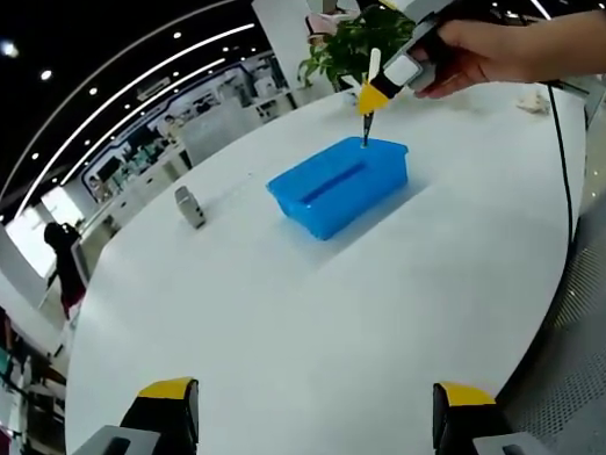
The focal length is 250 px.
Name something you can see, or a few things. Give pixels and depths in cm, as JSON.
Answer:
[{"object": "bare white worktop", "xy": [282, 312], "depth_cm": 23.5}]

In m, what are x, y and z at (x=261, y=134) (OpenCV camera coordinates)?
(-0.163, -0.371, 0.908)

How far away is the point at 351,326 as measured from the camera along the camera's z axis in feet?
0.642

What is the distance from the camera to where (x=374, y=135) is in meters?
0.500

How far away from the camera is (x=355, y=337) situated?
18.6 centimetres

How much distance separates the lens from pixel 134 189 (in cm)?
215.7

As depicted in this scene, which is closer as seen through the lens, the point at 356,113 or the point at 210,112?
the point at 356,113

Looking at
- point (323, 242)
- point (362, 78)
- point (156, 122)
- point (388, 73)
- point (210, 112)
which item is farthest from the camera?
point (156, 122)

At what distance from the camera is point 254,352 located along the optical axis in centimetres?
21.0

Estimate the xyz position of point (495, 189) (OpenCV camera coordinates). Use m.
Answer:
(0.250, -0.061, 0.249)

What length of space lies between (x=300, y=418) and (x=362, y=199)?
9.51 inches

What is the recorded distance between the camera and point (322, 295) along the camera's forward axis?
0.233 m

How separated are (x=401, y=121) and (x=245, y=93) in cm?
447.4

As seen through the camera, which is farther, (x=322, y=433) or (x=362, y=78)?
(x=362, y=78)

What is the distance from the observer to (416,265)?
0.710 ft

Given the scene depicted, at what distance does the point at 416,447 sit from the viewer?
9.9cm

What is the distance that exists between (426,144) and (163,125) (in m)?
5.447

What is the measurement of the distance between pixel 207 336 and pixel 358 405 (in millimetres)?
186
